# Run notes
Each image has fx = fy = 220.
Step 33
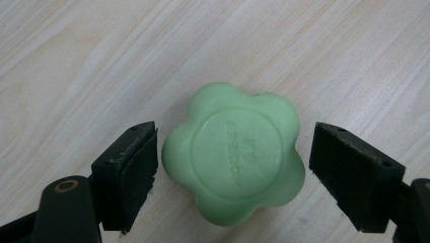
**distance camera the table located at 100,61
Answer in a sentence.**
The camera is separated from the table located at 100,61 by 5.2 inches.

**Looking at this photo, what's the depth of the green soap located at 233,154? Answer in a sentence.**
Looking through the camera, the green soap located at 233,154 is about 3.5 inches away.

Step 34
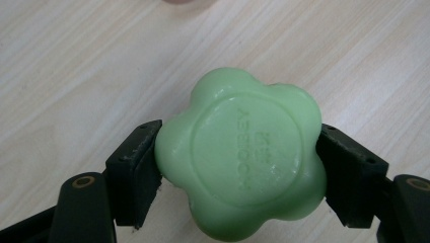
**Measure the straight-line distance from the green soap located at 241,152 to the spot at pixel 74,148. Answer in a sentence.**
Between the green soap located at 241,152 and the spot at pixel 74,148, the distance is 4.9 inches.

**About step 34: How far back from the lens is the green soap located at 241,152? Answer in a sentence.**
From the lens, the green soap located at 241,152 is about 2.9 inches away.

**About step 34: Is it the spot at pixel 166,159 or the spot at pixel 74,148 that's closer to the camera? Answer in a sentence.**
Of the spot at pixel 166,159 and the spot at pixel 74,148, nearest the camera position is the spot at pixel 166,159.

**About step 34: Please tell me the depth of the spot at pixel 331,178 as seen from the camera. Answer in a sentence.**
The spot at pixel 331,178 is at a depth of 3.2 inches.

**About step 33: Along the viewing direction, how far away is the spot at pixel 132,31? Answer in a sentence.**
The scene depth at the spot at pixel 132,31 is 5.2 inches.

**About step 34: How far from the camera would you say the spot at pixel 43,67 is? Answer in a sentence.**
The spot at pixel 43,67 lies at roughly 5.8 inches from the camera.

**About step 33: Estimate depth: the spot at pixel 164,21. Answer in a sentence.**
The spot at pixel 164,21 is at a depth of 5.2 inches.

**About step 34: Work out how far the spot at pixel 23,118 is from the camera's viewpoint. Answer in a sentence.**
Seen from the camera, the spot at pixel 23,118 lies at a depth of 5.7 inches.

